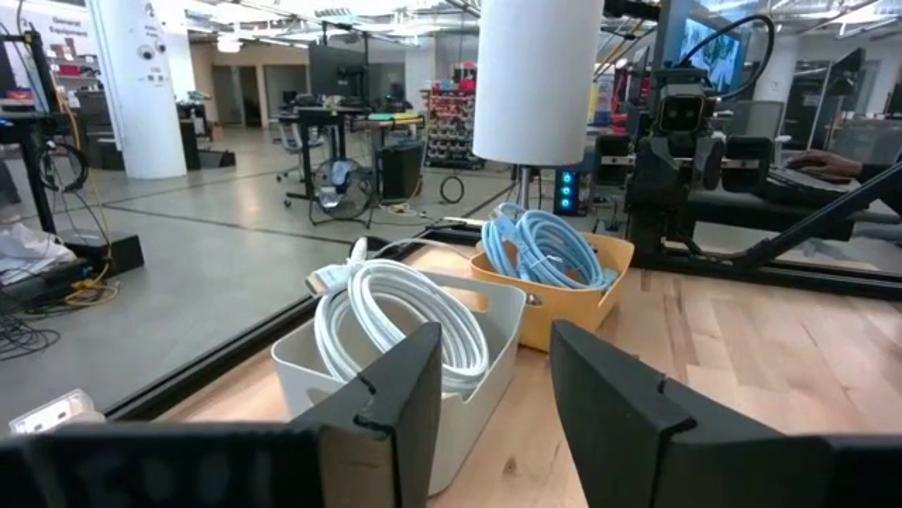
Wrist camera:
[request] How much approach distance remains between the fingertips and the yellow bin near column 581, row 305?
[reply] ~27 centimeters.
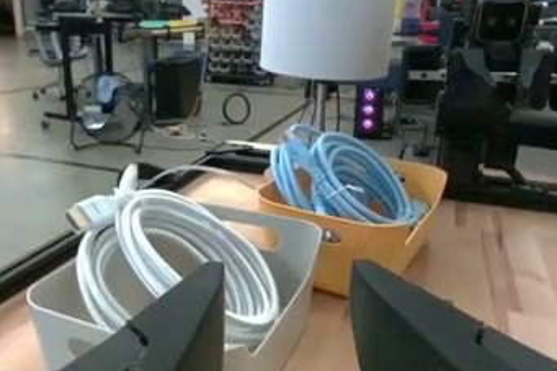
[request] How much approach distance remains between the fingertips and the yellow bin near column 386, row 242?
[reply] ~28 centimeters.
